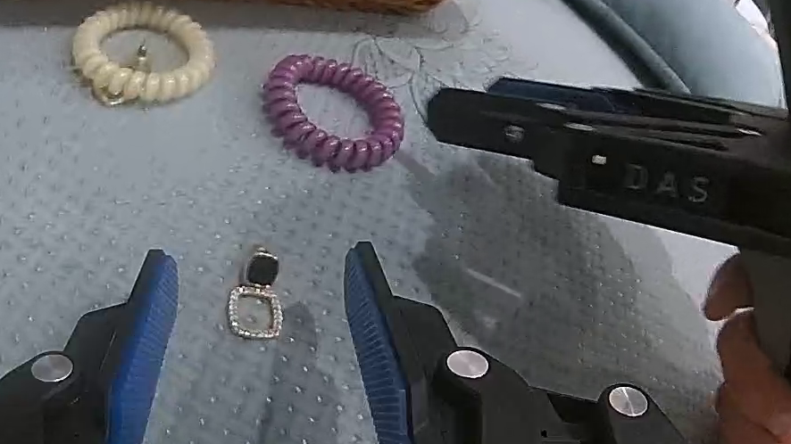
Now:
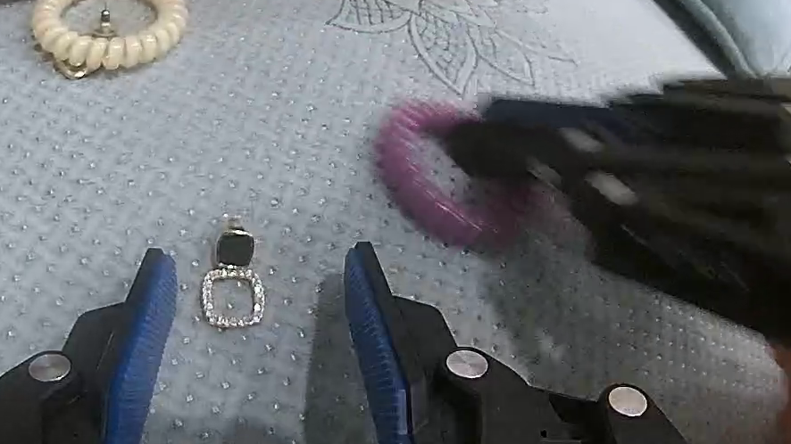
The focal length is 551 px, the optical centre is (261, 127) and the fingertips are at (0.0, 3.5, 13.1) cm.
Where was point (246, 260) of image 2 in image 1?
[269, 280]
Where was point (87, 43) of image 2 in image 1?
[126, 75]
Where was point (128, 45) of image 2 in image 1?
[163, 81]
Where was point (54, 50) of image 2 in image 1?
[94, 77]
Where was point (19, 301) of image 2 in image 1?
[59, 303]
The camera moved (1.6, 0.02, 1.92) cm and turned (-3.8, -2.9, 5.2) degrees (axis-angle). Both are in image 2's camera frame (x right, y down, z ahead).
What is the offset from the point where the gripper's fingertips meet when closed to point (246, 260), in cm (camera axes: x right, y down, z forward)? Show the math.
Same point in image 1: (269, 280)
Lens distortion: small
With the camera's turn undone = (269, 280) rotated by (3.8, 2.9, -5.2) degrees = (309, 239)
Shift in x = 309 − 246 = 63 px
Pixels from centre = 309 − 261 = 48 px
Depth = (focal length × move right − pixels from centre × move ahead) / shift = (551 × 1.6 − 48 × 1.92) / 63 = (881.6 − 92.16) / 63 = 789.44 / 63 = 12.5 cm
Right of the camera = (x − centre x) × depth / focal length = (246 − 261) × 12.5 / 551 = -0.3 cm
Down from the camera = (y − centre y) × depth / focal length = (260 − 127) × 12.5 / 551 = 3.0 cm
From the fingertips = (right, down, depth) − fingertips = (-0.3, 3.0, 12.5) − (0.0, 3.5, 13.1) = (-0.3, -0.5, -0.6) cm
Would closing now pinch that exact spot? yes
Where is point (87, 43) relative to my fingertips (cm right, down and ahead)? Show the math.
Same point in image 1: (126, 75)
Lens distortion: too large to triangulate
Depth by eye ≈ 16.6 cm
Right of the camera ≈ -5.5 cm
Down from the camera ≈ -2.6 cm
From the fingertips = (right, down, depth) − fingertips = (-5.5, -2.6, 16.6) − (0.0, 3.5, 13.1) = (-5.5, -6.1, 3.5) cm
Would closing now pinch that exact spot? no
